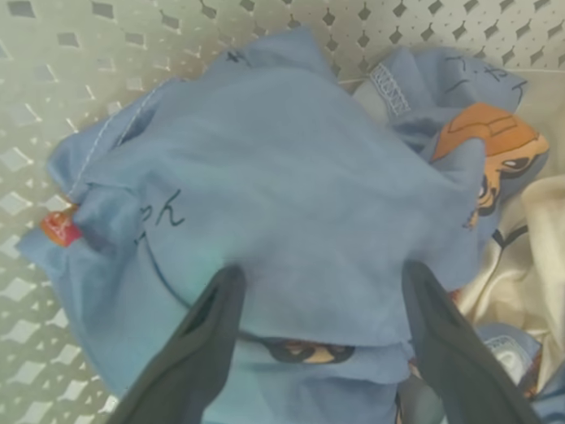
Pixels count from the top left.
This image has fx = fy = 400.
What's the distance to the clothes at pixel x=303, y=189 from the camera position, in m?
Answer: ~0.096 m
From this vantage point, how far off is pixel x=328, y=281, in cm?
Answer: ~10.1 cm
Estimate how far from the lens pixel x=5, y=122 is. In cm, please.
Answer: ~11.6 cm
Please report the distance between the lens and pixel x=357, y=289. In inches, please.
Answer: ~4.0 in
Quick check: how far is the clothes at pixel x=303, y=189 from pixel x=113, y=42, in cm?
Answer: ~7.2 cm
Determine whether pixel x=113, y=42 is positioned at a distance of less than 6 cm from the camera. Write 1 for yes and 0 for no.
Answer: 0
